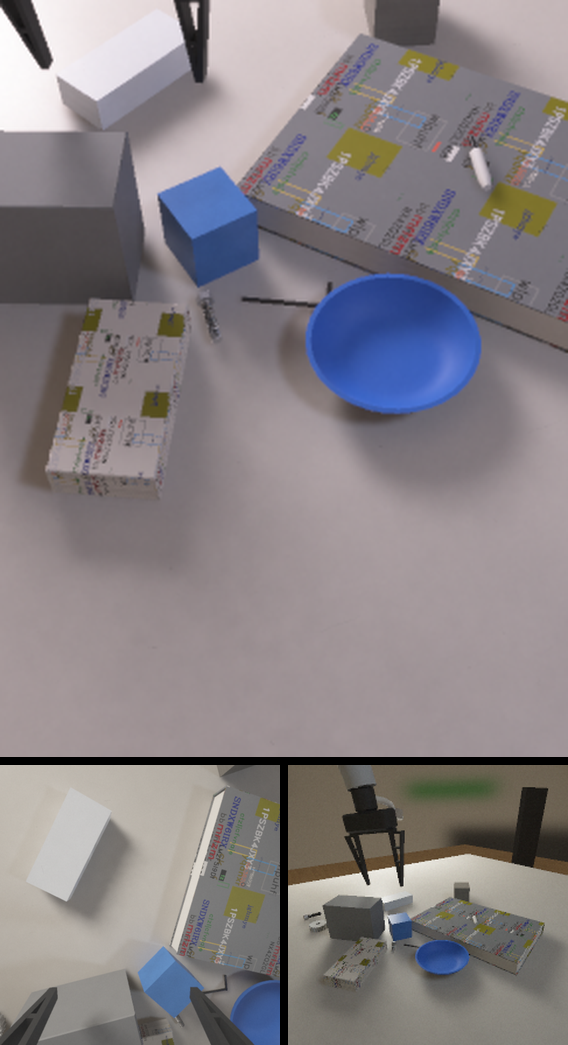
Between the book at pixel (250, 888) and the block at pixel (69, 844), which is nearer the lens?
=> the block
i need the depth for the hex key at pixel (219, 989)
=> 0.267 meters
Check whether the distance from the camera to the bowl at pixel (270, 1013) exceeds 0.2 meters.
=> yes
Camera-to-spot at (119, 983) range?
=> 0.215 meters
